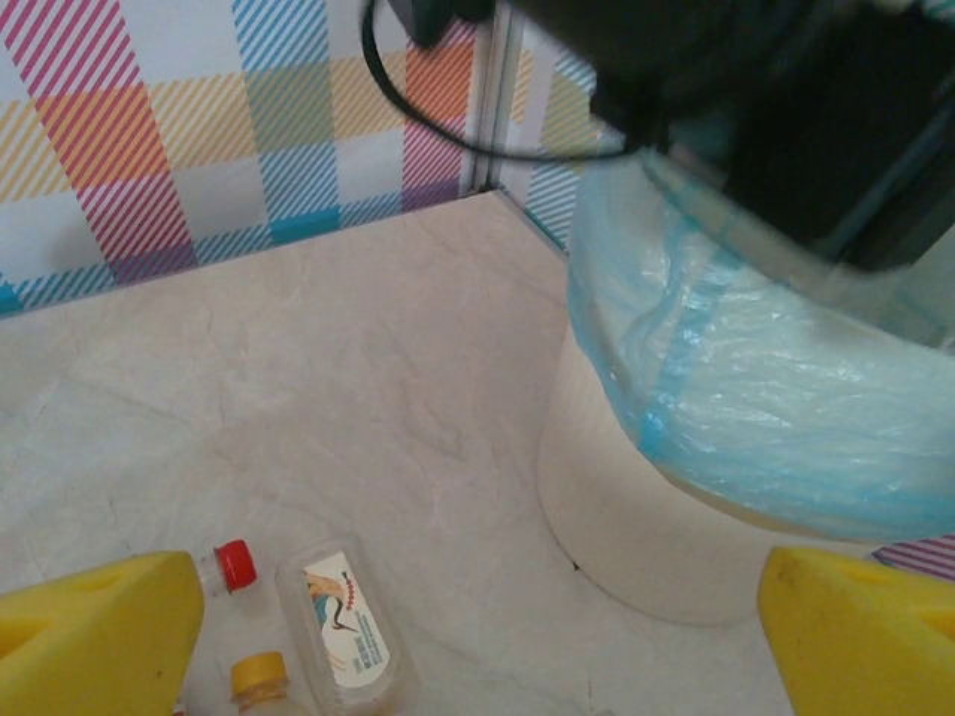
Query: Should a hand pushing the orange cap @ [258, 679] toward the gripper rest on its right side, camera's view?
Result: no
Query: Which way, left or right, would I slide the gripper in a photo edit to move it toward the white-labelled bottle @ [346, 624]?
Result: left
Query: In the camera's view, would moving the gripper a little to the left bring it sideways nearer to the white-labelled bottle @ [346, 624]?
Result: yes
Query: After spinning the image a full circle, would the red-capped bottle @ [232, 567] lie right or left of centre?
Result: left
